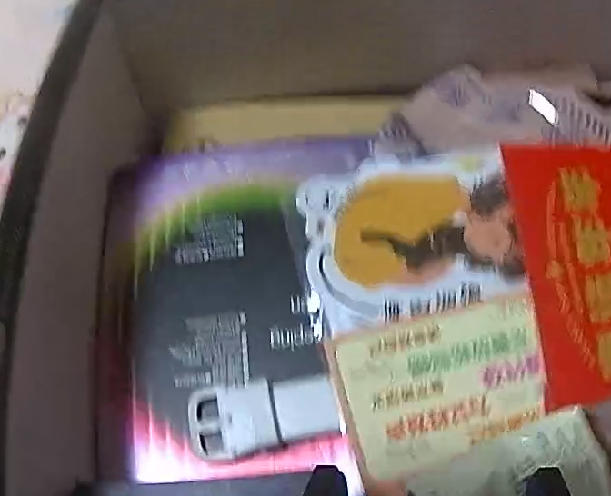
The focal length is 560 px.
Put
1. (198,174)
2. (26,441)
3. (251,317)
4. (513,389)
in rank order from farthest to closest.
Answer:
(198,174), (251,317), (513,389), (26,441)

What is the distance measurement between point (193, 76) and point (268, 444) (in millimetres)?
152

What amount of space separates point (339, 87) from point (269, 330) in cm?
11.8

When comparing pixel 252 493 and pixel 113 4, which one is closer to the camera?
pixel 252 493

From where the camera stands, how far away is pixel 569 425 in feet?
0.41

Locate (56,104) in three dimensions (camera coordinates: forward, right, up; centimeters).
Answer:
(15.3, -7.5, 4.4)

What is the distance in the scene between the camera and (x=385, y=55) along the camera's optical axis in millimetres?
219

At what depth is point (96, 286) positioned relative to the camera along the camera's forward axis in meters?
0.18

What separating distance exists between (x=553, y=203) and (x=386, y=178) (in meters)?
0.06

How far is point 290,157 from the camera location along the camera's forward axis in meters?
0.20

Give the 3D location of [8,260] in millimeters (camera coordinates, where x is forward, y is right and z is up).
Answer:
(124, -73, 0)

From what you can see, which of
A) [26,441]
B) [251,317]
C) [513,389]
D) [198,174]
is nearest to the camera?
[26,441]

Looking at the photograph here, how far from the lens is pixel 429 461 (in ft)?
0.46

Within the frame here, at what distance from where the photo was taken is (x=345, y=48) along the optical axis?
21.6 cm

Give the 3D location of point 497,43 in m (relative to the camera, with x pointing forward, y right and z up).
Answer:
(0.212, 0.074, 0.087)

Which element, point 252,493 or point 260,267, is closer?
point 252,493

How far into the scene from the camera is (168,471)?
150mm

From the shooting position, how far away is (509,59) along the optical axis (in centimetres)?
21.9

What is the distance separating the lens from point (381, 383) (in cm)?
15.2

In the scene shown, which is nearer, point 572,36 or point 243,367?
point 243,367

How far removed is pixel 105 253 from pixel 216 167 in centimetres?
4.9

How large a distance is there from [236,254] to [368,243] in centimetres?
4.3

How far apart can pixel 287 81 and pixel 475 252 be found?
0.12 meters
